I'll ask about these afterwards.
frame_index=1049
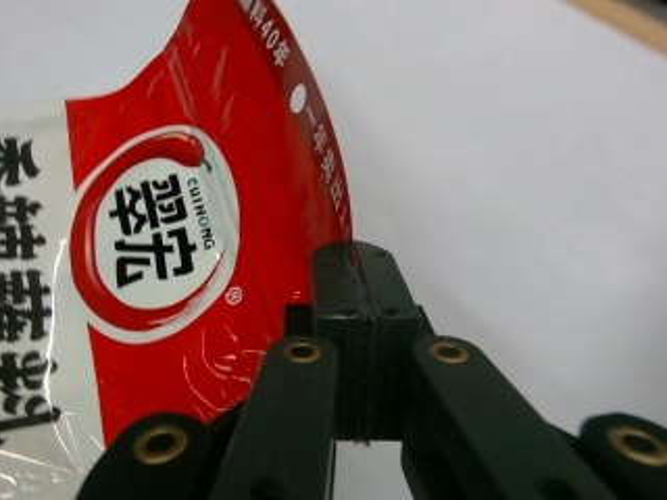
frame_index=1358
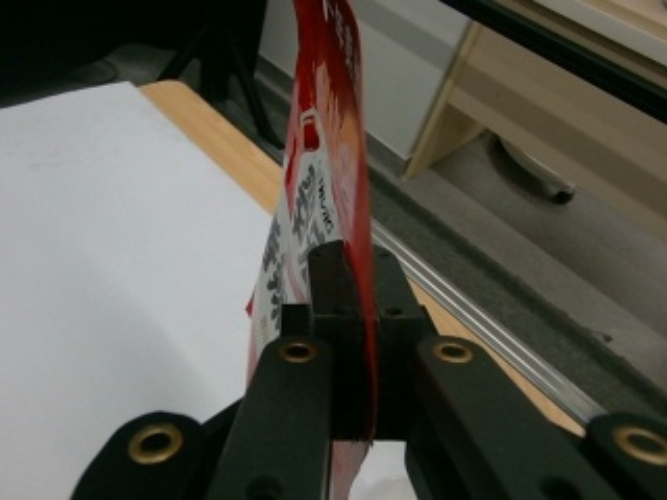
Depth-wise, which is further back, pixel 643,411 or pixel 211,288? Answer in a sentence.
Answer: That's pixel 643,411.
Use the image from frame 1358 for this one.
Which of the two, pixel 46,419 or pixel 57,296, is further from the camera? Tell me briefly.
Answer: pixel 57,296
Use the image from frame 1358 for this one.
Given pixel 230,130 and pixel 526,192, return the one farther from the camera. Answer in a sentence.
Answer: That's pixel 526,192.
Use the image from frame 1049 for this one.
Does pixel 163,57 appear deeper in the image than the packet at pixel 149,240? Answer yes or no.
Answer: yes
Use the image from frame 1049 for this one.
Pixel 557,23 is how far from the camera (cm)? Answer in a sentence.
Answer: That's 27.4 cm.
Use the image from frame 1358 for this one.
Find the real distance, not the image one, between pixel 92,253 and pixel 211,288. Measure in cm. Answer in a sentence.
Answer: I'd say 12.3 cm.
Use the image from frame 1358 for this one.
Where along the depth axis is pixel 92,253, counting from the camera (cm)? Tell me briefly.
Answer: Maybe 43.5 cm.
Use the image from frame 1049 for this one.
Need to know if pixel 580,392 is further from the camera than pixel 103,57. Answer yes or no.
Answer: no
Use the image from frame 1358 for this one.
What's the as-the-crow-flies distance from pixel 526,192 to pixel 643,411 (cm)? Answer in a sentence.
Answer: It comes to 84.2 cm.
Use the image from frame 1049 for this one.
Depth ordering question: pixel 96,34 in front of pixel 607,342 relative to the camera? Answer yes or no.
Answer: no
